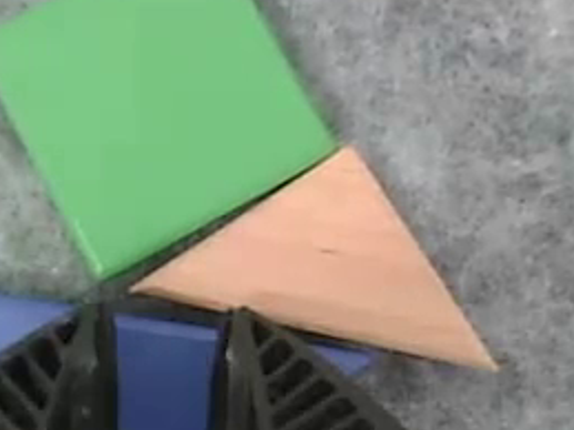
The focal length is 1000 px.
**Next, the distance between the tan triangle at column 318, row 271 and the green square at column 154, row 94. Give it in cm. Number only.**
3.2

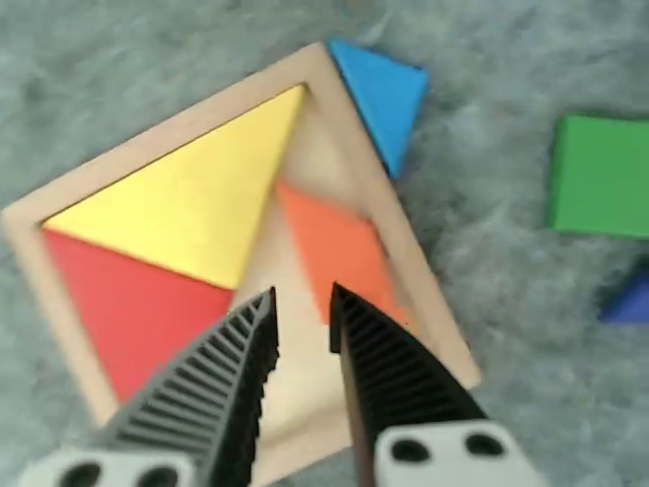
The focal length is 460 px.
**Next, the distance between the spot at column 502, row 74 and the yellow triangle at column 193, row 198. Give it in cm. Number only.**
10.4

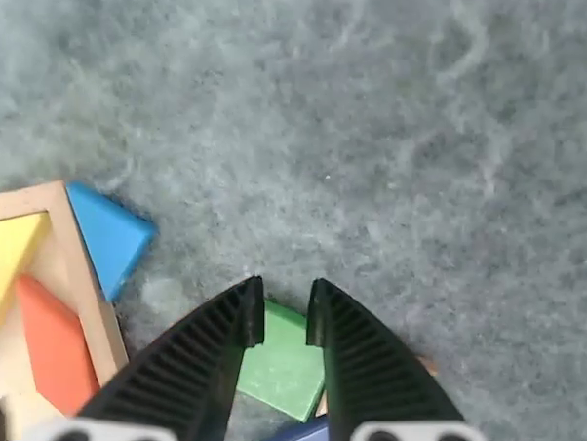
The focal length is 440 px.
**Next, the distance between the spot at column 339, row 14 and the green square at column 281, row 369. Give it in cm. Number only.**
12.6

